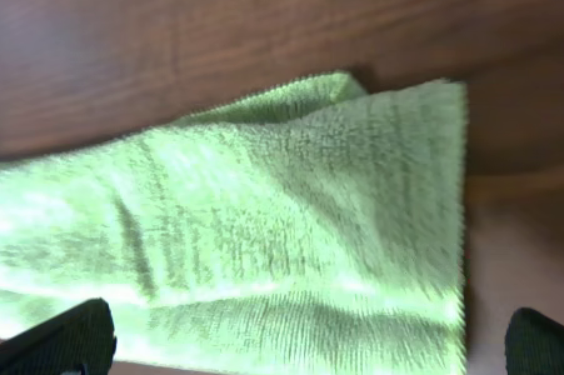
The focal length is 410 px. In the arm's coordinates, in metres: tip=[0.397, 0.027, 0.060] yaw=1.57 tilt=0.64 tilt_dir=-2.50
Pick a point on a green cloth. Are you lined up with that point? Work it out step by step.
Green cloth: pixel (255, 224)
Spot straight below the gripper: (367, 296)
Error right in the image ≈ -0.045 m
Error up in the image ≈ 0.025 m
Image right, in the arm's axes = (cos(yaw), sin(yaw)) = (cos(1.57), sin(1.57)) = (0.001, 1.000)
Image up, in the arm's axes = (-sin(yaw), cos(yaw)) = (-1.000, 0.001)
Move = error right × image right + error up × image up = -0.045 × (0.001, 1.000) + 0.025 × (-1.000, 0.001) = (-0.025, -0.045) m
New position = tip + move = (0.397, 0.027) + (-0.025, -0.045) = (0.372, -0.018) m
Length of the move = √((-0.025)² + (-0.045)²) = 0.051 m
Lined up (within 0.02 m)? 0.051 ≥ 0.02, so no
